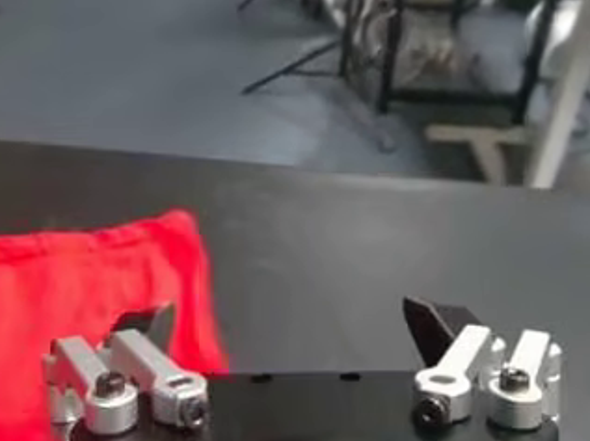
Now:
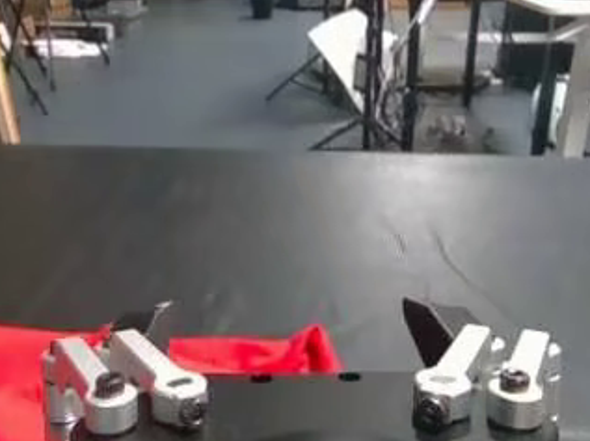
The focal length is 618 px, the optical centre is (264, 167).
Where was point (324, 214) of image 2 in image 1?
[248, 298]
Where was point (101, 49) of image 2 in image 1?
out of view
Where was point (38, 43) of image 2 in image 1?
out of view
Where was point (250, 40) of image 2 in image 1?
out of view
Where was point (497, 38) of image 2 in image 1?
out of view
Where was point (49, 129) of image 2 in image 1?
out of view
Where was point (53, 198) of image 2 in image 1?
out of view
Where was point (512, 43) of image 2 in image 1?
out of view
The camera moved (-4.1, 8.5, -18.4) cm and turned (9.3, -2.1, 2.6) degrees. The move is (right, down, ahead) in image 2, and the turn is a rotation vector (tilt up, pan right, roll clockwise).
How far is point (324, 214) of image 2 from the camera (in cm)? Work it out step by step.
Same point in image 1: (248, 298)
Lens distortion: small
Without the rotation = (248, 298) rotated by (-9.3, 2.1, -2.6) degrees = (279, 408)
Parallax in y = 408 - 214 = 194 px
Pixels from centre = 408 - 167 = 241 px
Depth = (focal length * move down - pixels from centre * move ahead) / parallax = (618 * 8.5 - 241 * (-18.4)) / 194 = (5253 - (-4434.4)) / 194 = 9687.4 / 194 = 49.9 cm
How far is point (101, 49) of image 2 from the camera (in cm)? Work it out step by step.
Same point in image 1: out of view, so can't triangulate
Depth by eye ~ 447.7 cm
